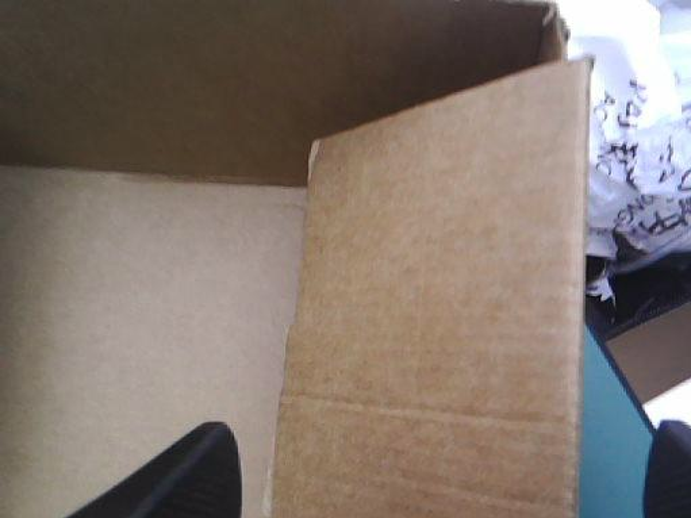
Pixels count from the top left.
gap fingertips the box at pixel (152, 257) (mm) = 191
